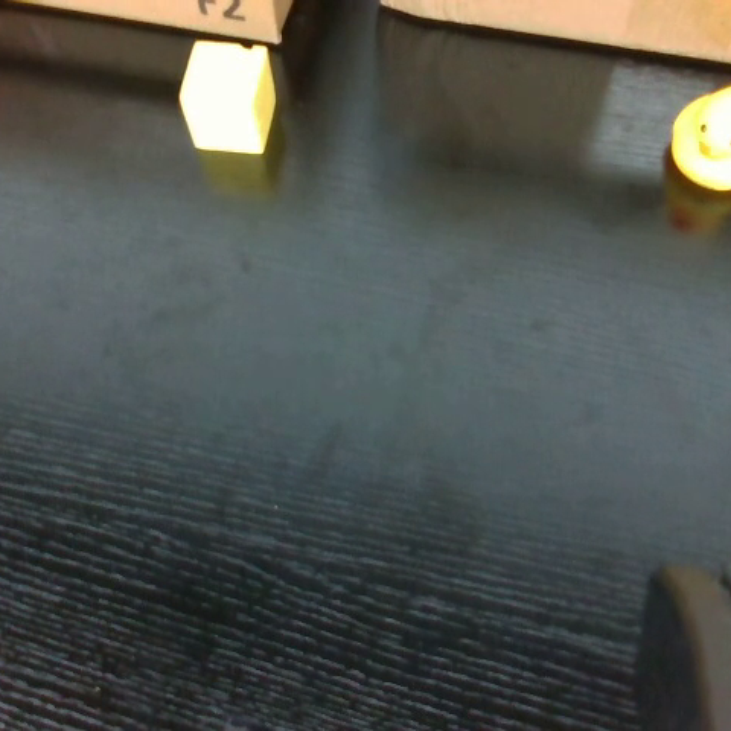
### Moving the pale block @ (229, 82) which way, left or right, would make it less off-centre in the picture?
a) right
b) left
a) right

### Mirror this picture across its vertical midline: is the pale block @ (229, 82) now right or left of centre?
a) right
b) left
a) right

